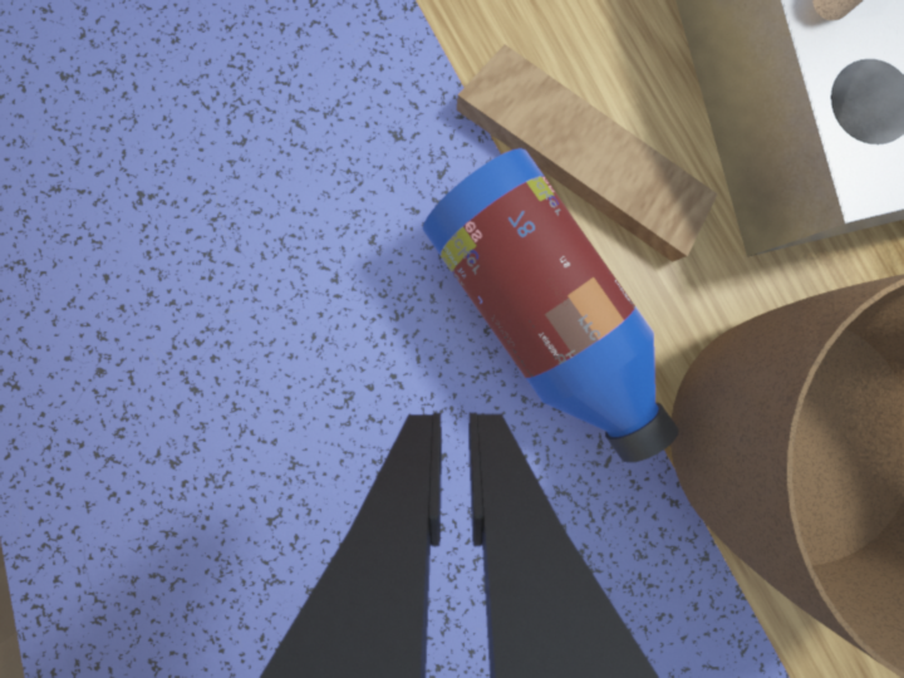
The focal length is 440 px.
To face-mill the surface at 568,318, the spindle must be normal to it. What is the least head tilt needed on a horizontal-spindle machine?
77°
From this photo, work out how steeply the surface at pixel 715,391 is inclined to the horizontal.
84°
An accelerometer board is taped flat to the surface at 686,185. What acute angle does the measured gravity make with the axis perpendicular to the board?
17°
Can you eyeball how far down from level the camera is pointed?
86°
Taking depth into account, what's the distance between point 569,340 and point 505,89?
6in
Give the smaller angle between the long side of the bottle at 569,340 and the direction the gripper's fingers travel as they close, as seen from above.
56°
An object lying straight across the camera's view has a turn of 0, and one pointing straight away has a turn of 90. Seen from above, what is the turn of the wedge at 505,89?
35°
